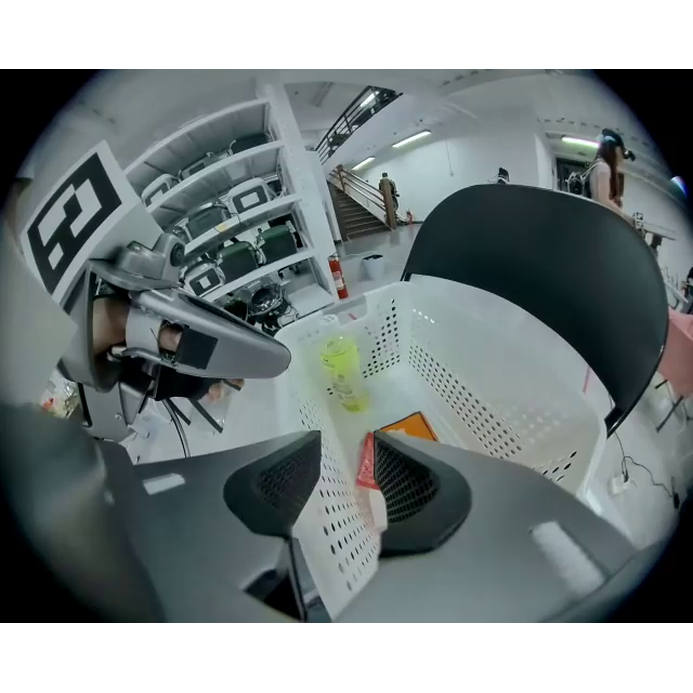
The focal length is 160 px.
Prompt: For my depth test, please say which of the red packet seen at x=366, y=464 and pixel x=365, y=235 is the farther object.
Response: Pixel x=365, y=235.

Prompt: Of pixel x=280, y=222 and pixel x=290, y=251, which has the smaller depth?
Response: Pixel x=290, y=251.

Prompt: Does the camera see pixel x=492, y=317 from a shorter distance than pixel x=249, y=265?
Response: Yep.

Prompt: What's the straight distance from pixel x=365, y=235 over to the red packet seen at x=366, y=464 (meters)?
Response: 4.471 m.

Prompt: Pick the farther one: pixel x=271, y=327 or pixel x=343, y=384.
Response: Pixel x=271, y=327.

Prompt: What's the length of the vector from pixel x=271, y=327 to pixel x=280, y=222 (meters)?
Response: 1.303 m.

